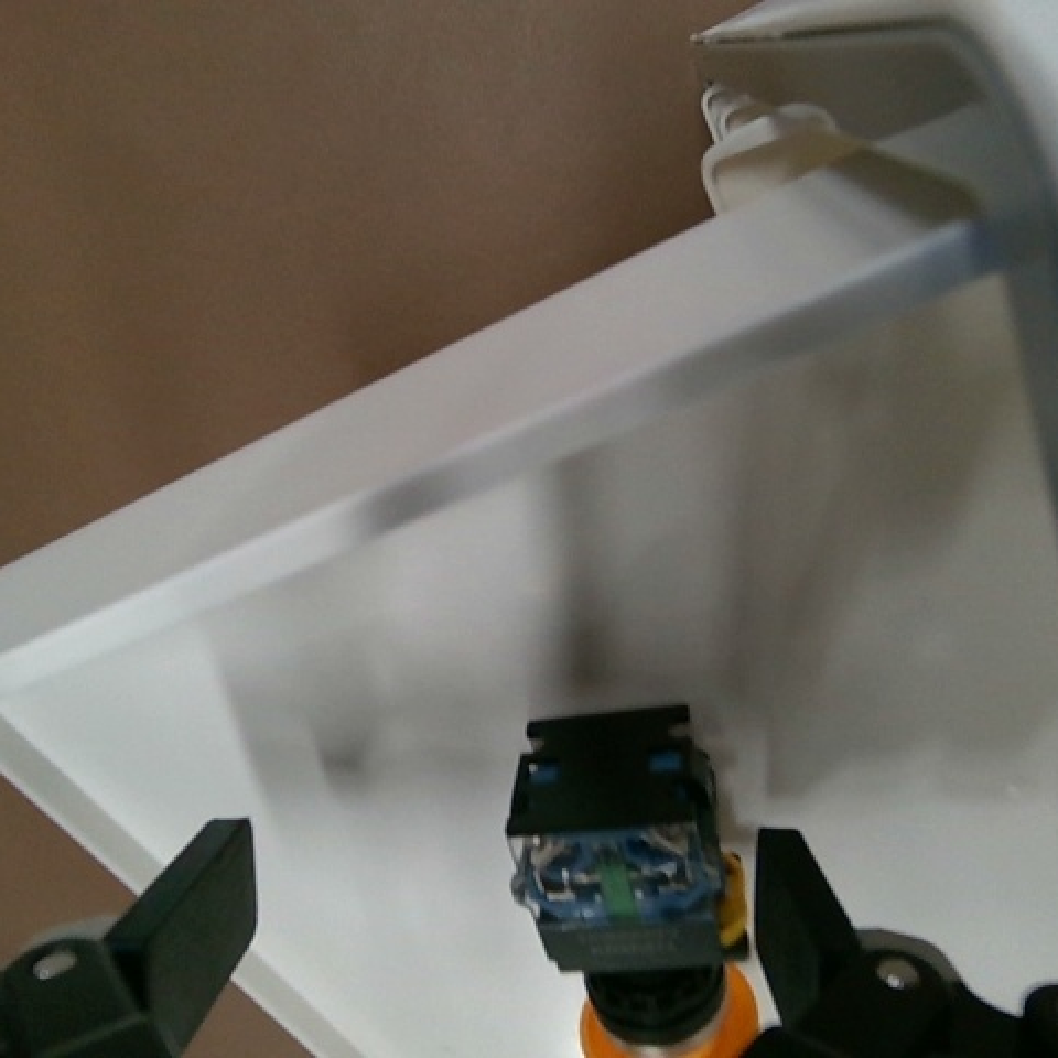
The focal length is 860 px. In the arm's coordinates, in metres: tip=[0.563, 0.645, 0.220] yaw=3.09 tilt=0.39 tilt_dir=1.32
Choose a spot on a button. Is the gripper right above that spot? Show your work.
Button: pixel (611, 847)
Where the gripper would land: (511, 842)
Error right in the picture ≈ 0.019 m
Error up in the picture ≈ 0.014 m
Picture right, in the arm's axes = (cos(yaw), sin(yaw)) = (cos(3.09), sin(3.09)) = (-0.999, 0.052)
Picture up, in the arm's axes = (-sin(yaw), cos(yaw)) = (-0.052, -0.999)
Move = error right · picture right + error up · picture up = 0.019 · (-0.999, 0.052) + 0.014 · (-0.052, -0.999) = (-0.020, -0.013) m
Target = tip + move = (0.563, 0.645) + (-0.020, -0.013) = (0.543, 0.632) m
Length of the move = √((-0.020)² + (-0.013)²) = 0.024 m
Lined up (within 0.02 m)? 0.024 ≥ 0.02, so no
